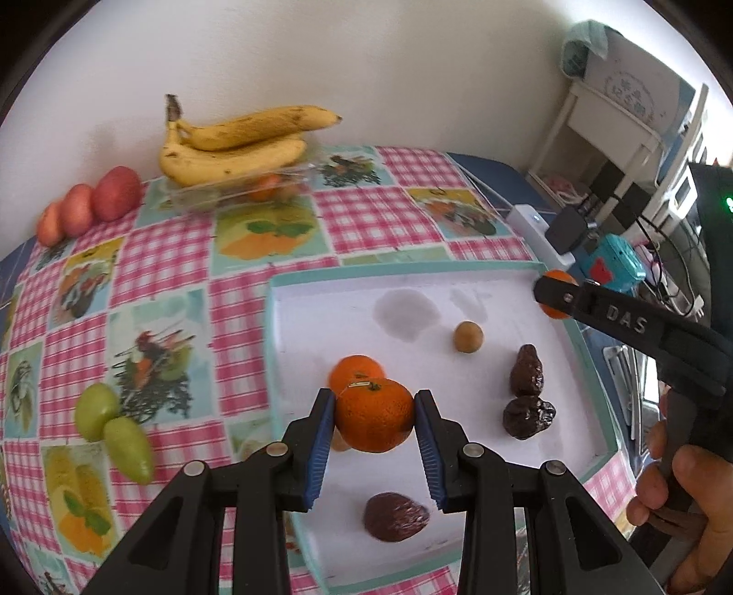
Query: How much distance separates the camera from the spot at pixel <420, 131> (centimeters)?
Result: Somewhere near 40.5 centimeters.
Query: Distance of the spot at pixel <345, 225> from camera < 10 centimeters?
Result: Nope.
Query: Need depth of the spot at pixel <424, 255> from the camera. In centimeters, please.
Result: It's 28.1 centimeters away.
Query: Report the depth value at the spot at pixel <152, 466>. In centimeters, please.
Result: Close to 13.3 centimeters.
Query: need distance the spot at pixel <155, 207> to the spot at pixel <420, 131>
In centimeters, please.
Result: approx 43.8 centimeters
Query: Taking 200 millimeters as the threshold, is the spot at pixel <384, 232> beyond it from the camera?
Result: Yep.
